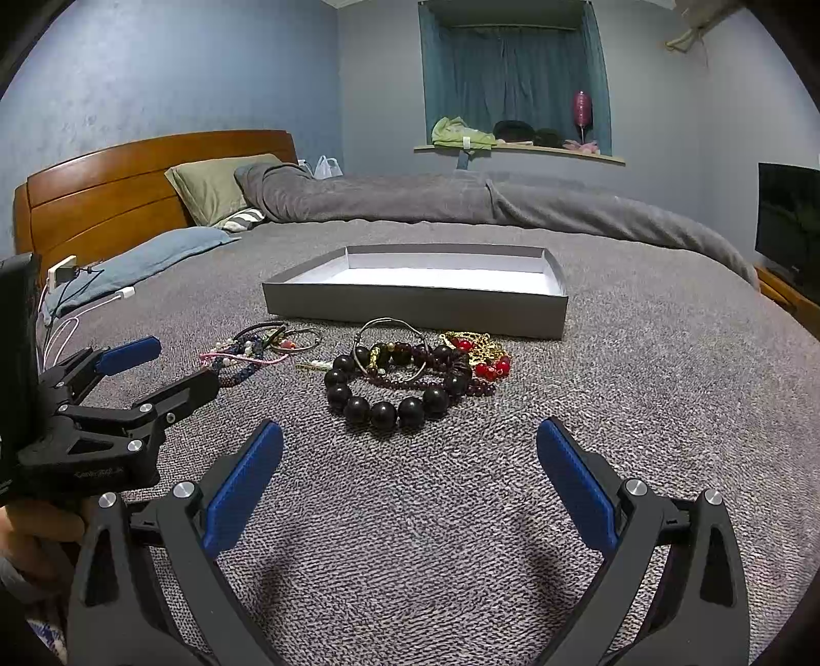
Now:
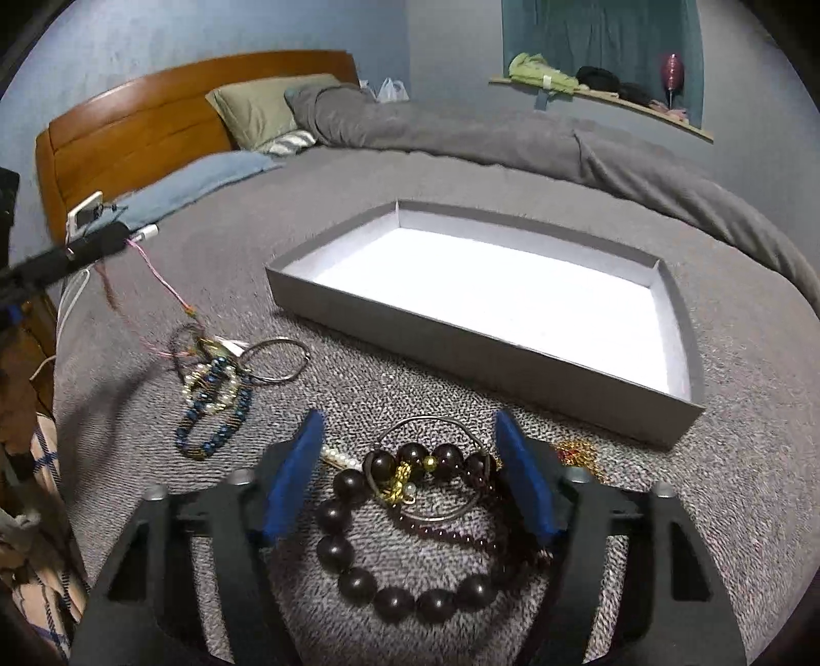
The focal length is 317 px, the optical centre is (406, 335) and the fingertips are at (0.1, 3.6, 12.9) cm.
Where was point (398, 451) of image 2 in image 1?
[371, 347]
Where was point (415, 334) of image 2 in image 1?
[371, 301]
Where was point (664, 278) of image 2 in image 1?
[547, 258]
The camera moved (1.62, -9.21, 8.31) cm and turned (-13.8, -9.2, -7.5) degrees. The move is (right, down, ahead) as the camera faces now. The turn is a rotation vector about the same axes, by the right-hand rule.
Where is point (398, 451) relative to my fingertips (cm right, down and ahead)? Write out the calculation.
Same point in image 1: (371, 347)
Lens distortion: small
Corrected for the turn = (371, 347) rotated by (13.8, 9.2, 7.5) degrees = (426, 269)
Shift in y = 269 - 451 = -182 px
Pixels from centre = 269 - 335 = -66 px
Depth = (focal length * move down - pixels from centre * move ahead) / shift = (317 * (-9.21) - (-66) * 8.31) / (-182) = (-2919.57 - (-548.46)) / (-182) = -2371.11 / (-182) = 13.0 cm
Right of the camera: about -0.3 cm
Down from the camera: about 5.0 cm
From the fingertips = (right, down, depth) - fingertips = (-0.3, 5.0, 13.0) - (0.1, 3.6, 12.9) = (-0.4, 1.4, 0.1) cm
Is that point where the fingertips would close? maybe
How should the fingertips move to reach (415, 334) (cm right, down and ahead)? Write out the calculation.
Same point in image 1: (371, 301)
Lens distortion: small
Corrected for the turn = (371, 301) rotated by (13.8, 9.2, 7.5) degrees = (432, 219)
Shift in y = 219 - 334 = -115 px
Pixels from centre = 219 - 335 = -116 px
Depth = (focal length * move down - pixels from centre * move ahead) / shift = (317 * (-9.21) - (-116) * 8.31) / (-115) = (-2919.57 - (-963.96)) / (-115) = -1955.61 / (-115) = 17.0 cm
Right of the camera = (x - centre x) * depth / focal length = (415 - 406) * 17.0 / 317 = 0.5 cm
Down from the camera = (y - centre y) * depth / focal length = (334 - 335) * 17.0 / 317 = -0.1 cm
From the fingertips = (right, down, depth) - fingertips = (0.5, -0.1, 17.0) - (0.1, 3.6, 12.9) = (0.4, -3.7, 4.1) cm
Is that point where the fingertips would close? no
